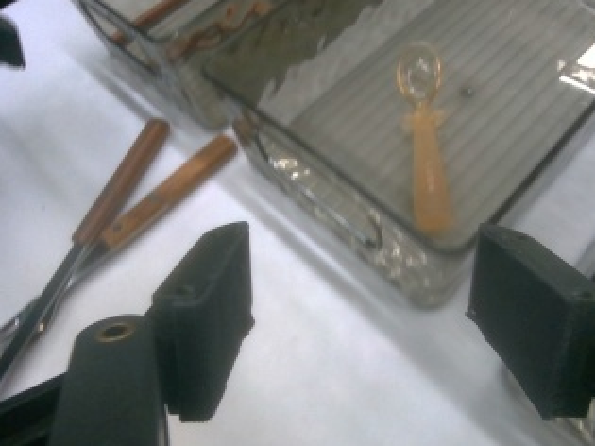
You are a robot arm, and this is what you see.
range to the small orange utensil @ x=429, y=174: 0.229 m
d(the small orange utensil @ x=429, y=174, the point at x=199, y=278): 0.183 m
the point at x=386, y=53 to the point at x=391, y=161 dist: 0.092 m
